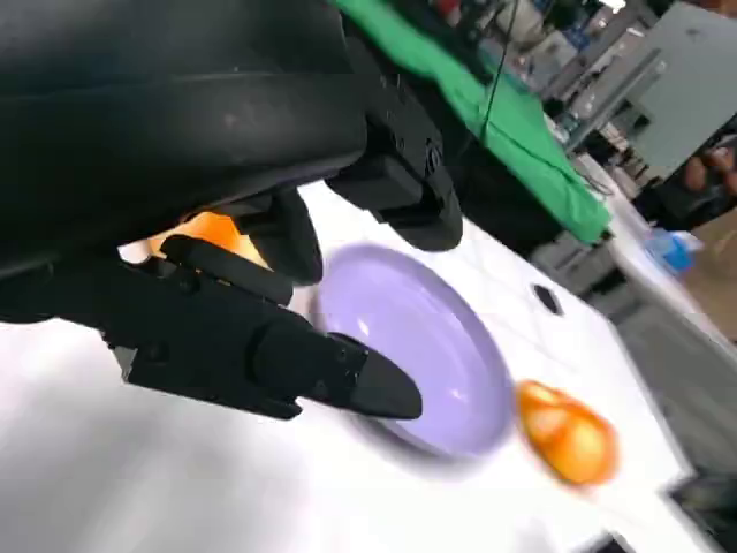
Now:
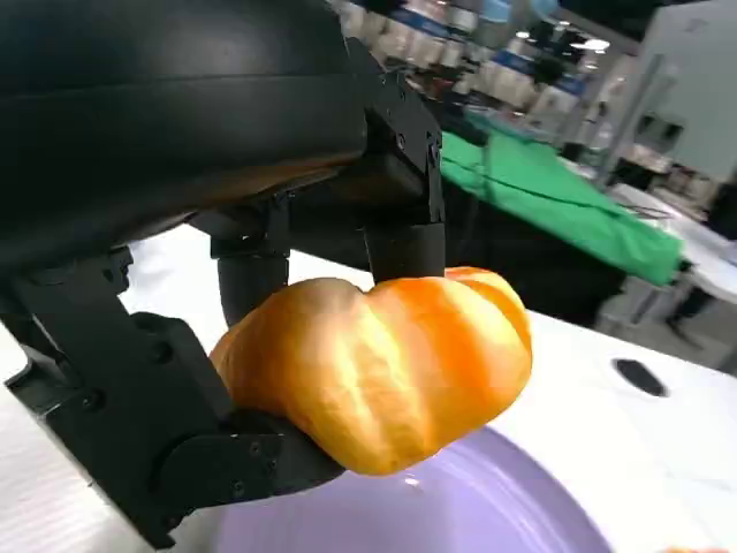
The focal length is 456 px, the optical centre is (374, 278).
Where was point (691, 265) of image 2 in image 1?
[612, 237]
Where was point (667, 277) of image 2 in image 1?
[591, 240]
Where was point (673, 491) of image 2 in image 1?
[544, 363]
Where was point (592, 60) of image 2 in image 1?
[606, 17]
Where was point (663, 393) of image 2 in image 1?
[558, 313]
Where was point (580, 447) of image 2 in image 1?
[499, 325]
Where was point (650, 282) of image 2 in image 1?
[577, 240]
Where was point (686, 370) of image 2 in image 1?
[579, 306]
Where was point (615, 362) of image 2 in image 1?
[533, 285]
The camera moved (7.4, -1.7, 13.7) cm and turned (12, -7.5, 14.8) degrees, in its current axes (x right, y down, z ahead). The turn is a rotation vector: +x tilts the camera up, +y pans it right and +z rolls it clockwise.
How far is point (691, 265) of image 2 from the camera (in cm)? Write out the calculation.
Match in image 1: (612, 237)
Lens distortion: small
Without the rotation = (612, 237) rotated by (-12, 7.5, -14.8) degrees = (682, 261)
Disparity in x = 682 - 691 = -9 px, too small to triangulate
Estimated depth ≈ 66.9 cm
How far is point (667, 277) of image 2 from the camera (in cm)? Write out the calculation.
Match in image 1: (591, 240)
Lens distortion: small
Without the rotation = (591, 240) rotated by (-12, 7.5, -14.8) degrees = (661, 270)
Disparity in y = 270 - 277 = -7 px, too small to triangulate
Estimated depth ≈ 66.5 cm
